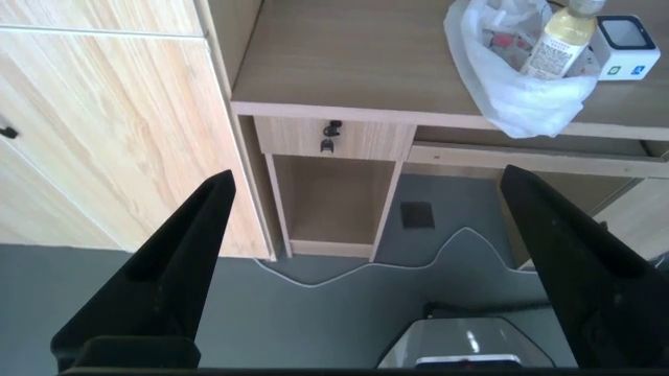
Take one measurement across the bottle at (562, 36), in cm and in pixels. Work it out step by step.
True size ~ 6.4 cm
Edges: (545, 26), (584, 49)
Size in pixels = sqrt((584 - 545)**2 + (49 - 26)**2) = 45 px
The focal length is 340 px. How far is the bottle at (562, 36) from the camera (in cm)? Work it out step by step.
Distance = focal length * true size / size in pixels = 340 * 6.4 / 45 = 48.4 cm
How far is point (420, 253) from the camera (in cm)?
118.9
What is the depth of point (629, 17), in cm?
65.1
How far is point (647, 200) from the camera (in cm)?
77.5
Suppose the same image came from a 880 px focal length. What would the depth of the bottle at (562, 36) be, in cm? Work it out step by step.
Distance = focal length * true size / size in pixels = 880 * 6.4 / 45 = 125.2 cm
